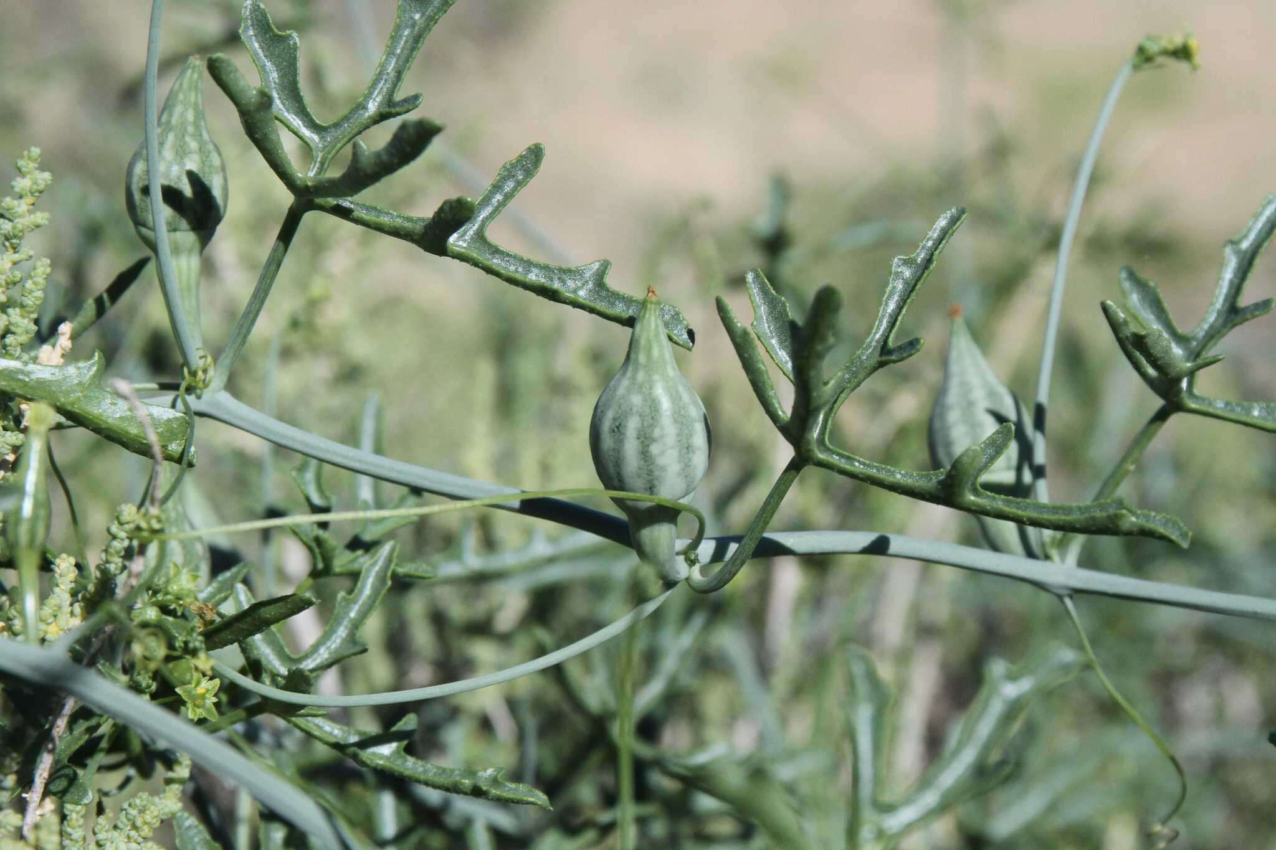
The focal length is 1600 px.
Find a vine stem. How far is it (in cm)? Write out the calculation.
Position in the image: (450, 686)
Opposite edges: (221, 674), (673, 590)
Size in the image = sqrt((673 - 221)^2 + (674 - 590)^2) = 460 px
True size: about 6.3 cm
Distance from the camera = focal length * true size / size in the image = 1600 * 6.3 / 460 = 21.9 cm
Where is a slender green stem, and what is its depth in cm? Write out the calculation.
Position in the image: (434, 510)
Opposite edges: (154, 537), (698, 510)
Size in the image = sqrt((698 - 154)^2 + (537 - 510)^2) = 545 px
True size: about 7.3 cm
Distance from the camera = focal length * true size / size in the image = 1600 * 7.3 / 545 = 21.4 cm
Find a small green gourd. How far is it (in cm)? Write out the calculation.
Position in the image: (182, 186)
Opposite edges: (188, 61), (198, 347)
Size in the image = sqrt((198 - 188)^2 + (347 - 61)^2) = 286 px
True size: about 4.3 cm
Distance from the camera = focal length * true size / size in the image = 1600 * 4.3 / 286 = 24.1 cm
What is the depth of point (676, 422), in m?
0.216
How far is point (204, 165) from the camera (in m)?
0.239
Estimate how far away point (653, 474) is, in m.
0.219
